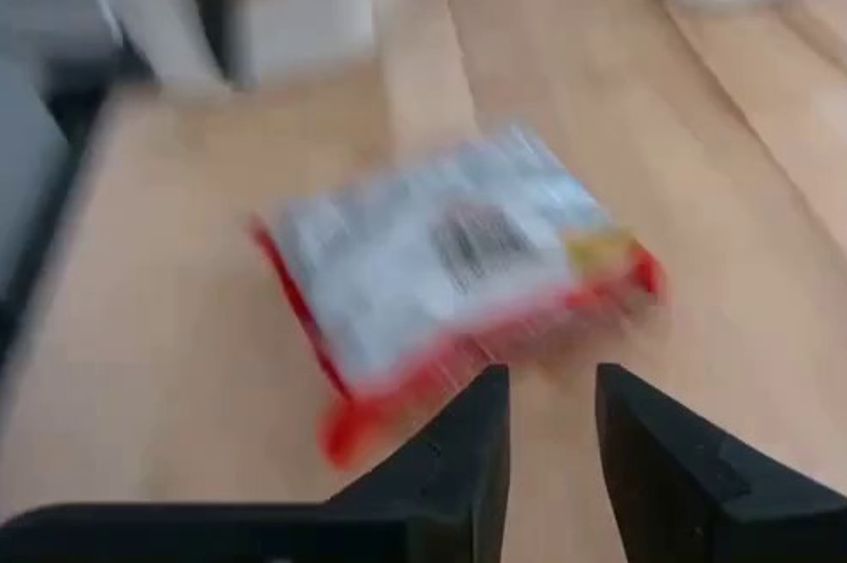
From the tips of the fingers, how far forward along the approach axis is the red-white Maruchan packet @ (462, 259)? 3.2 inches more.
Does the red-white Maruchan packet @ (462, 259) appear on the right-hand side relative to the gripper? Nope
